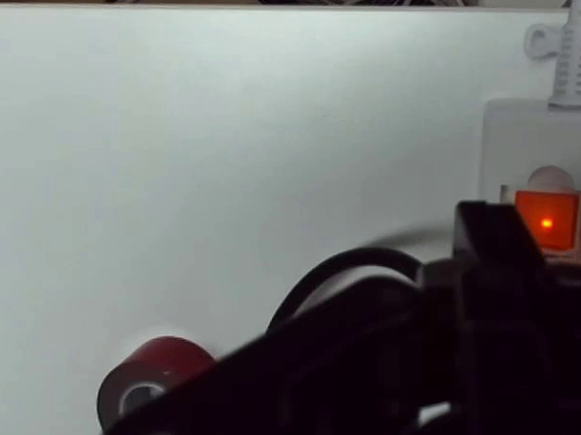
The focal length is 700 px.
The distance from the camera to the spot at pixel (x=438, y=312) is 0.124 meters.
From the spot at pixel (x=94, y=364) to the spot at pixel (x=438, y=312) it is 0.265 meters.
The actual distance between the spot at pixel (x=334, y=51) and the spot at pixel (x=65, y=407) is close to 0.224 meters.
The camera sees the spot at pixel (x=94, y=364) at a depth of 0.355 meters.
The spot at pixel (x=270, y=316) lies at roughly 0.320 meters from the camera.
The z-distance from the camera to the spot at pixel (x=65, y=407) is 0.367 meters.
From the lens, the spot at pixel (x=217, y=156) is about 0.306 meters away.
